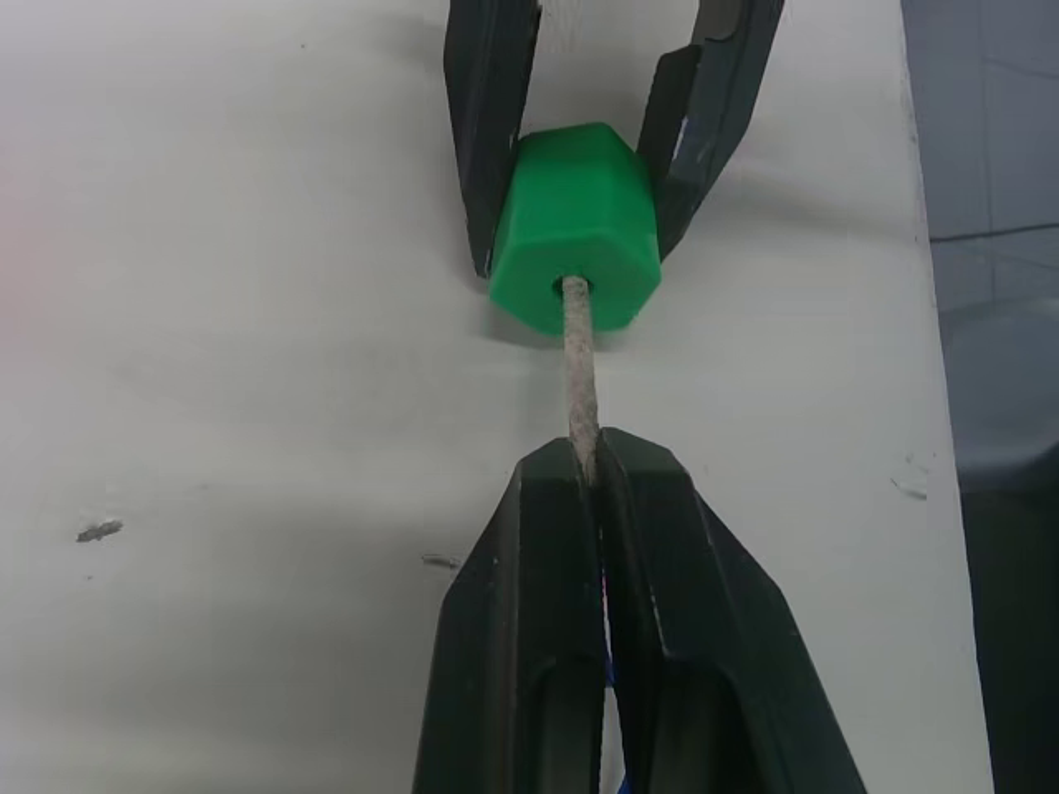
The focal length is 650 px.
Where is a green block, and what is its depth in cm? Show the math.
Position in the image: (573, 234)
Opposite edges: (496, 238), (655, 221)
Size in pixels = √((655 - 496)² + (238 - 221)²) = 160 px
Physical size ≈ 3.0 cm
Depth = focal length × physical size / size in pixels = 650 × 3.0 / 160 = 12.2 cm
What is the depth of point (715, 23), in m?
0.118
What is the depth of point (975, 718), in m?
0.118
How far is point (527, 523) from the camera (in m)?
0.069
